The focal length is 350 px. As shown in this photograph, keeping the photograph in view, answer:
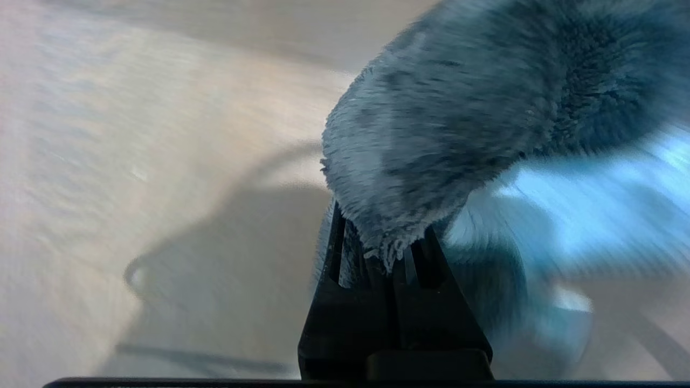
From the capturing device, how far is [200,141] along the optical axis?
188mm

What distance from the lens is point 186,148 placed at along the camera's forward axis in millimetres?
191

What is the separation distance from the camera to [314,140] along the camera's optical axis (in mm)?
173

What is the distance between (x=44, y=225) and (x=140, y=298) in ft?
0.267

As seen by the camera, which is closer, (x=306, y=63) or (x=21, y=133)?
(x=306, y=63)

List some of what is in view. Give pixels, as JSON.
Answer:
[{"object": "cloth", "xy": [485, 108]}]

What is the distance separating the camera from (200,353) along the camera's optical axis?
220 millimetres

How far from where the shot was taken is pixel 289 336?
7.93 inches

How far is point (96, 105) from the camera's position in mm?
199

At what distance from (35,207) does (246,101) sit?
0.555 ft

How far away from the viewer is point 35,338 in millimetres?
252

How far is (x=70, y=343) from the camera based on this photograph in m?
0.246

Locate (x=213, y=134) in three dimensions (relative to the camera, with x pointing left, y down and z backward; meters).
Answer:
(0.070, -0.034, -0.185)

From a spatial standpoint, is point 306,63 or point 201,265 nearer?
point 306,63

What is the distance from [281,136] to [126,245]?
0.414 ft

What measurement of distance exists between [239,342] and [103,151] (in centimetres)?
13.9

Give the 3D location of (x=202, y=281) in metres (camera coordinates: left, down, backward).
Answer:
(0.085, 0.049, -0.207)
